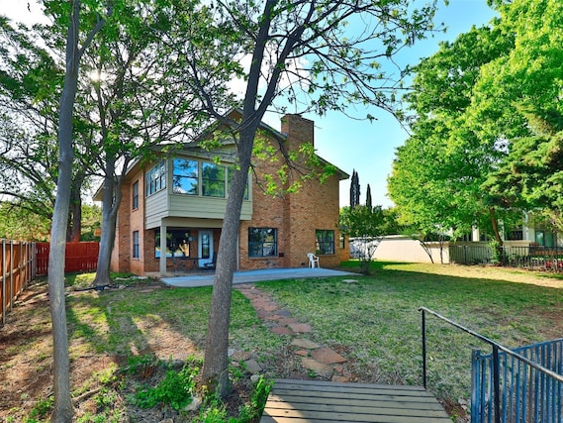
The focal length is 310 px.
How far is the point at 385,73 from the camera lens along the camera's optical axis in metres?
4.56

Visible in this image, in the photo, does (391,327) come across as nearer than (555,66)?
Yes

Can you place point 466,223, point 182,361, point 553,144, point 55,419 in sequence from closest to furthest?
point 55,419 → point 182,361 → point 553,144 → point 466,223

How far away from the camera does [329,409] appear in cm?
284

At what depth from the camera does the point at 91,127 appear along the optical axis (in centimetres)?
811

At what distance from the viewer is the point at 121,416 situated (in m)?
3.09

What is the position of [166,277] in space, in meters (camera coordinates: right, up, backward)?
(-4.65, -2.68, -12.62)

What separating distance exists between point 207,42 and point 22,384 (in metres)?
5.07

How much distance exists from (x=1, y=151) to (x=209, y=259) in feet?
37.4

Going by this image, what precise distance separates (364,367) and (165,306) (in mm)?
5230

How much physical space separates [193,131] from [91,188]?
22.4m

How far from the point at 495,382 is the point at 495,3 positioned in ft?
54.7

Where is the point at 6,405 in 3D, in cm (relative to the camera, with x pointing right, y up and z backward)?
(-294, -207, -333)

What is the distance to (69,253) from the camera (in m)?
16.8

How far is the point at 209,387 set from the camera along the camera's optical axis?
3.48 meters

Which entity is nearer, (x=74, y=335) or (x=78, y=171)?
(x=74, y=335)

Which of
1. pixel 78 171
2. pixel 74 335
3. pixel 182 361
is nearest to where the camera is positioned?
pixel 182 361

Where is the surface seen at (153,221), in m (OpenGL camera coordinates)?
(-5.44, -0.42, -13.28)

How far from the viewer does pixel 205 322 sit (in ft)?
20.5

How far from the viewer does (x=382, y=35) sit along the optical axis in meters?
4.47

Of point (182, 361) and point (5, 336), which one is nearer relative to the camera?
point (182, 361)

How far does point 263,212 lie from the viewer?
50.6 ft

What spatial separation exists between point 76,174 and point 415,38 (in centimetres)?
1403
